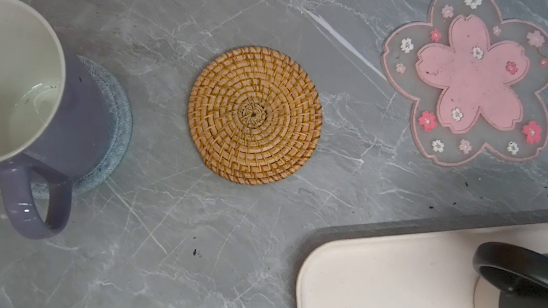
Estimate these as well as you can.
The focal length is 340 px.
What would you say the width of the wooden coaster at (256, 110) is?
[1] 7.4 cm [2] 10.6 cm
Answer: [2] 10.6 cm
Q: distance between the blue coaster at (113, 94) and the wooden coaster at (256, 110)?
[1] 7.4 cm [2] 25.8 cm [3] 17.0 cm [4] 11.2 cm
Answer: [4] 11.2 cm
distance camera the blue coaster at (113, 94)
[1] 15.3 cm [2] 26.9 cm
Answer: [2] 26.9 cm
